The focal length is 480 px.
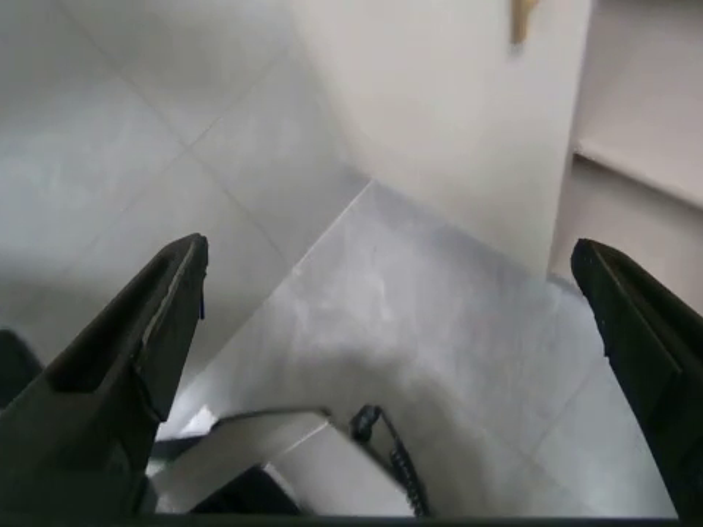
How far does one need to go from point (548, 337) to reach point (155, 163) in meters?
0.661

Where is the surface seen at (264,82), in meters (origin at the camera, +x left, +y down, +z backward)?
(0.118, -0.246, -0.648)

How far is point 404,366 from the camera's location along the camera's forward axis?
848 mm

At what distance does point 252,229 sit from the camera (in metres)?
0.840

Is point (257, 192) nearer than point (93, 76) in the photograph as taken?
No

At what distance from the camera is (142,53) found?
52.9 cm

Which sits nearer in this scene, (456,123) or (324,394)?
(456,123)

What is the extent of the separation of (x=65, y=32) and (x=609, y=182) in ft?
2.396

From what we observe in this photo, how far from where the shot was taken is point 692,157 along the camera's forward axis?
43.5 centimetres

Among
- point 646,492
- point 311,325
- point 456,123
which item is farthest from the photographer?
point 311,325

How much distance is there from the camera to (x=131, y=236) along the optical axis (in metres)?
0.684

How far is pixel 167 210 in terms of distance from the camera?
0.699 m

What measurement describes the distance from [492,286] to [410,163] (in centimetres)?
31.1

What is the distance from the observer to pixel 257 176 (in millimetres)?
765

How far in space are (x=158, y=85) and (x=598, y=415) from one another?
2.531ft

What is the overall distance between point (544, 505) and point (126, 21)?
0.834 m

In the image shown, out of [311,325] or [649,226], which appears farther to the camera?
[311,325]

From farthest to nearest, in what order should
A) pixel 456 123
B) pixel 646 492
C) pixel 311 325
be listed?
pixel 311 325 > pixel 646 492 > pixel 456 123

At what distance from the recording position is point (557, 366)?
770 mm

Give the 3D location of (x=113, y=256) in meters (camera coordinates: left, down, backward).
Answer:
(0.339, -0.009, -0.682)

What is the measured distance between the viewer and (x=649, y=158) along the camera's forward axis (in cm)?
44.6

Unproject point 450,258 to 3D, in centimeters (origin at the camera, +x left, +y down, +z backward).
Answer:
(-18.5, -1.0, -89.3)

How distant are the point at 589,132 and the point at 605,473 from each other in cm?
51.6
